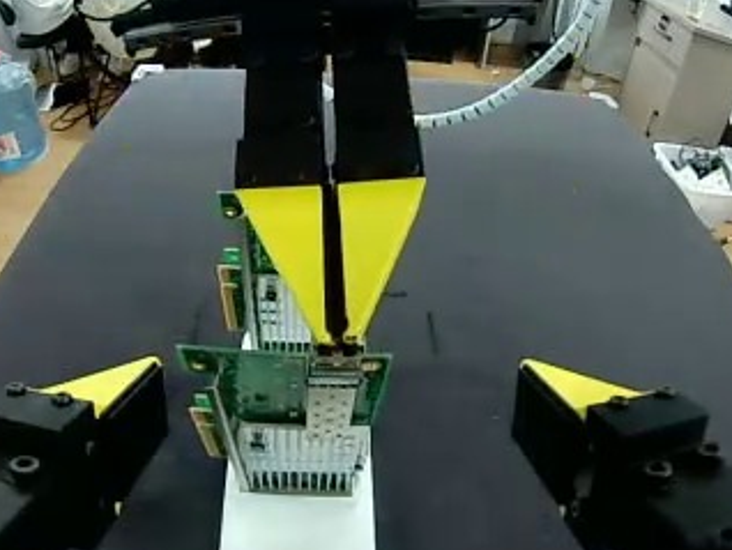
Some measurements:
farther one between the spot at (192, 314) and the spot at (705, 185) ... The spot at (705, 185).
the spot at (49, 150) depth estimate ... 167 cm.
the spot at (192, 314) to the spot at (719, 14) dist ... 255 cm.
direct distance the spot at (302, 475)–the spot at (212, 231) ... 24 cm.
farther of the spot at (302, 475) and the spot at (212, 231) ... The spot at (212, 231).
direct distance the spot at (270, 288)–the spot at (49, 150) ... 199 cm.
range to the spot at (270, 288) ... 23 cm.
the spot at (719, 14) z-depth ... 162 cm.
